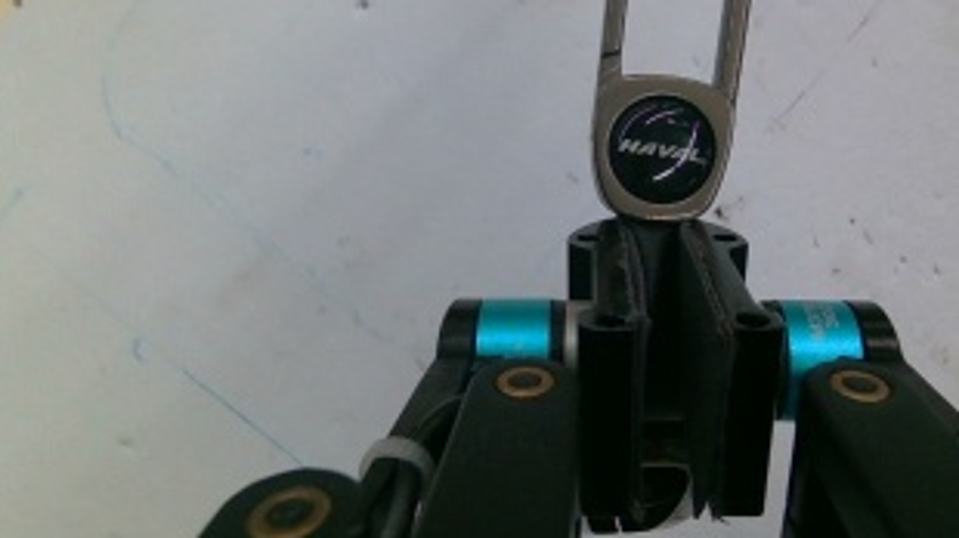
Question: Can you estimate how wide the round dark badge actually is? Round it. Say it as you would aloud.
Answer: Two centimetres

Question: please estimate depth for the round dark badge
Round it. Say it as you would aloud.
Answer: Twelve centimetres

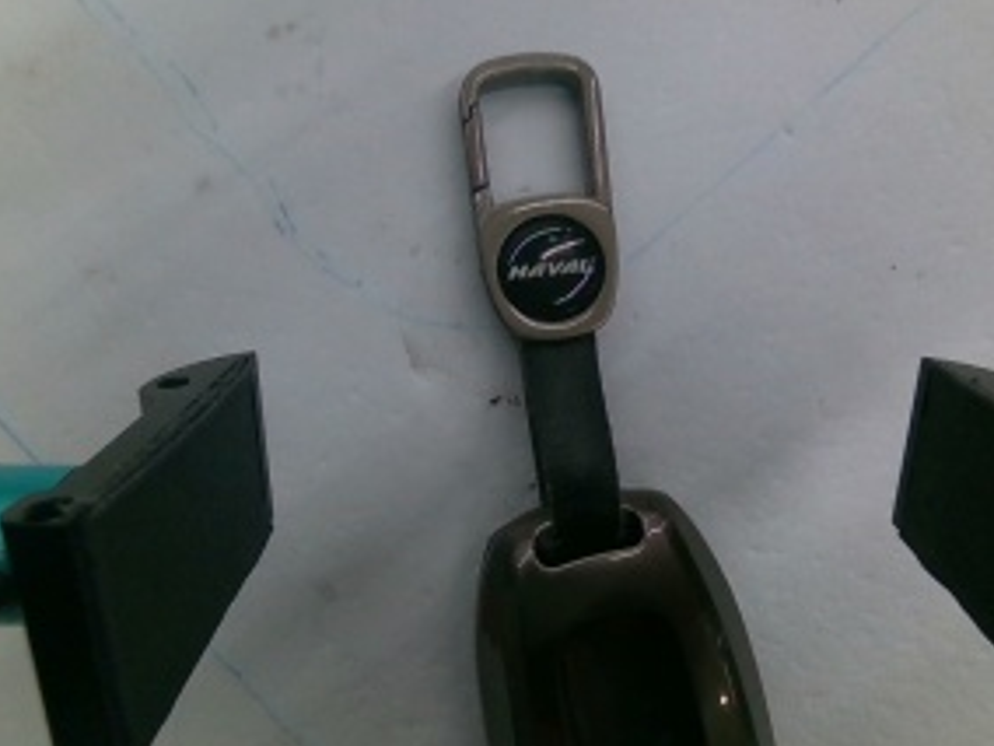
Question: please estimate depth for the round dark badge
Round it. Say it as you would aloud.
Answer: Eleven centimetres

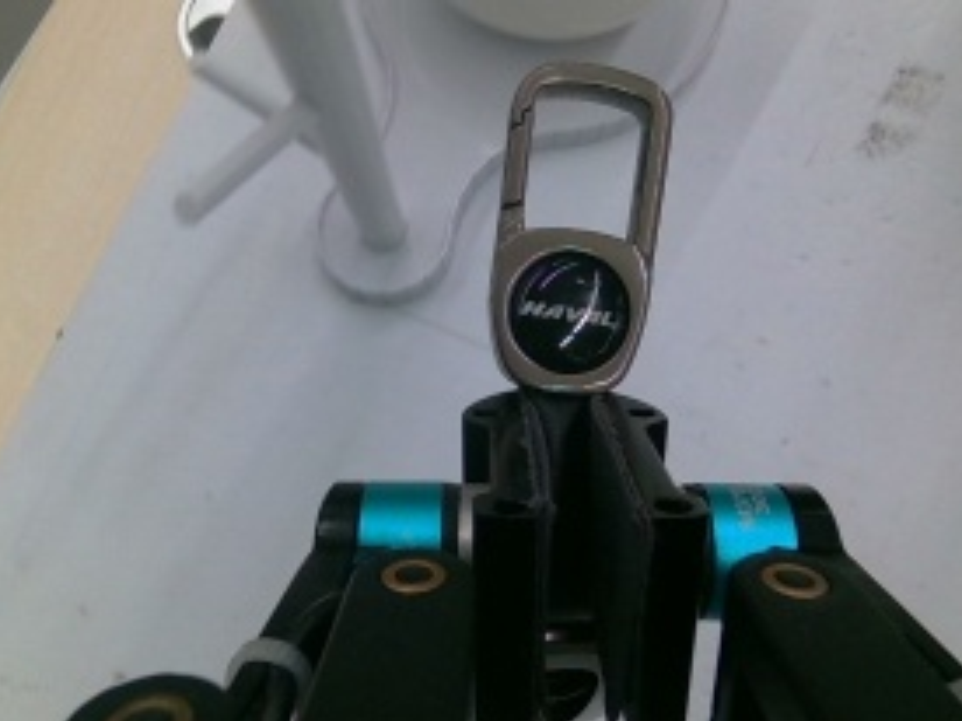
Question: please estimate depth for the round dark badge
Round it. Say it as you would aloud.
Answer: Twelve centimetres

